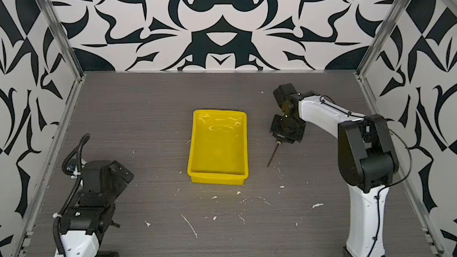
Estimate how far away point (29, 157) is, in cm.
93.5
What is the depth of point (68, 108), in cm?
119.1
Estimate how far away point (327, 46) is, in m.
1.19
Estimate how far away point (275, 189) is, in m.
0.92
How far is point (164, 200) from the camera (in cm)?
90.1
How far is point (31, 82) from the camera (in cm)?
98.3
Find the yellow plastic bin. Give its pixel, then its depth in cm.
(217, 155), 99.2 cm
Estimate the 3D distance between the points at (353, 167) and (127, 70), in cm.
96.9
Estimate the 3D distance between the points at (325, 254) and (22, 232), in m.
0.86
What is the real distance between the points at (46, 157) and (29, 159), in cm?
12.8
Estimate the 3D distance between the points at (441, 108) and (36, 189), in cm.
126.0
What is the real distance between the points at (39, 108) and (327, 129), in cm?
90.4
